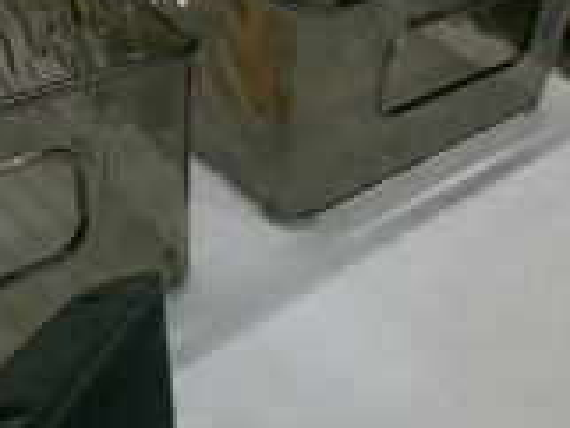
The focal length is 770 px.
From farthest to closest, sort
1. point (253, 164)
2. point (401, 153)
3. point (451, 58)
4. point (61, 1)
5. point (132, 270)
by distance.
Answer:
point (451, 58)
point (401, 153)
point (253, 164)
point (61, 1)
point (132, 270)

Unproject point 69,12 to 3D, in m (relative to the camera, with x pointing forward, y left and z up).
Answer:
(0.231, 0.060, 0.057)

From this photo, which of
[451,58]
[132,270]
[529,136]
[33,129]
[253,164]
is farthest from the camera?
[451,58]

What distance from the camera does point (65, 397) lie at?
0.234ft

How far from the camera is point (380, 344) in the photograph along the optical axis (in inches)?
8.53

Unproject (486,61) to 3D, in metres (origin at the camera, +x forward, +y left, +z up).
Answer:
(0.344, -0.092, 0.069)

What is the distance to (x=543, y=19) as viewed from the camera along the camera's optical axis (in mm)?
288

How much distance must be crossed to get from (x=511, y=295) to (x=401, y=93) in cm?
11.2

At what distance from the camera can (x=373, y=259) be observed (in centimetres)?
24.6

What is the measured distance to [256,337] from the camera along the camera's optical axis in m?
0.216

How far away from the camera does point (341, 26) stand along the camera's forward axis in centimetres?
21.3

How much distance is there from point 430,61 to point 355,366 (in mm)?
181

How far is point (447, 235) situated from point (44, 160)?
139mm

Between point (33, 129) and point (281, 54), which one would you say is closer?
point (33, 129)

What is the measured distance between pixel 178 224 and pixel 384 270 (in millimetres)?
68

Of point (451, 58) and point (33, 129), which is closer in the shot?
point (33, 129)

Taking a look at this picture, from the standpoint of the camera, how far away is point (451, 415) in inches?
7.82

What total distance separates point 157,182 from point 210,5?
6.6 cm

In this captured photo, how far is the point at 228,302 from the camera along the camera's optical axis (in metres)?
0.226

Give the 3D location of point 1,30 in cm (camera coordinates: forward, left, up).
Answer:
(27.2, 9.3, 6.1)

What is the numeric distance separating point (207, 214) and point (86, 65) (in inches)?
2.30

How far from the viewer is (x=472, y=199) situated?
0.275 metres

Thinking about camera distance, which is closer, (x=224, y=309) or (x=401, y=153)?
(x=224, y=309)
